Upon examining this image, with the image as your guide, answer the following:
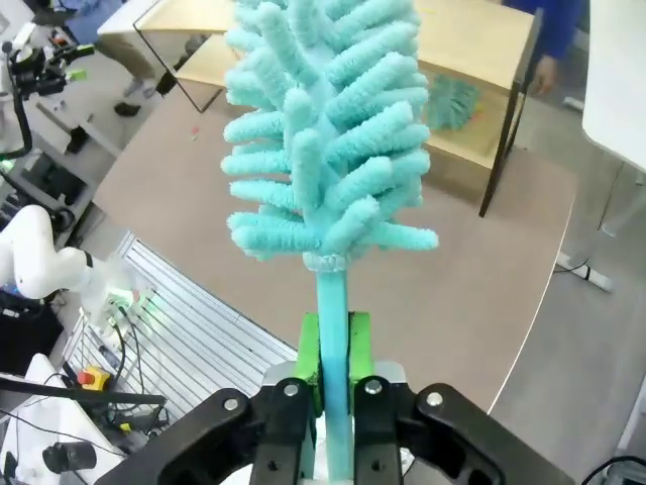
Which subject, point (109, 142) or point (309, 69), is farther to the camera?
point (109, 142)

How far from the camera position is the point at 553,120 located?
1.596 metres

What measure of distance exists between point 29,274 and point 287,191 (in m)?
0.813

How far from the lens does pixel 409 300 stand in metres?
0.645

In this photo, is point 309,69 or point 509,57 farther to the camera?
point 509,57

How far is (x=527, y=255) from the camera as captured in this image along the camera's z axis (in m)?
0.611

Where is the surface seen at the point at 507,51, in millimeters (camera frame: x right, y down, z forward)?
(240, -258, 381)

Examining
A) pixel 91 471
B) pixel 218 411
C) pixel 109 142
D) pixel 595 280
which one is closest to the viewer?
pixel 218 411

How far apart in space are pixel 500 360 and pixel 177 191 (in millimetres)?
833

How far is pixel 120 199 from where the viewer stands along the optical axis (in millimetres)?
939

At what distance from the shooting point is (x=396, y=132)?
96 millimetres

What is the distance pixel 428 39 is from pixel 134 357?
101.2 cm

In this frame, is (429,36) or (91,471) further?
(91,471)

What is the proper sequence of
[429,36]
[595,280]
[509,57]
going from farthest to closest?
[595,280]
[429,36]
[509,57]

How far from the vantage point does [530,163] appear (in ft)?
2.206

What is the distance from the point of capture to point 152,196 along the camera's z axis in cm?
90.5

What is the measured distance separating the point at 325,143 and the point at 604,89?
106.1 centimetres

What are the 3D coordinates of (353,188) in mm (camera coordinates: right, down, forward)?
(8, -17, 97)

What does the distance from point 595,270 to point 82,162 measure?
3368 millimetres

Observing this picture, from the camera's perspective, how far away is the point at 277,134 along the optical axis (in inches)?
4.21

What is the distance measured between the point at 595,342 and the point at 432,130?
131.0cm

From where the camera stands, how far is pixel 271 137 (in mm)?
108

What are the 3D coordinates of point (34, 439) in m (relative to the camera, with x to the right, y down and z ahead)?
(-0.884, 0.580, 0.747)
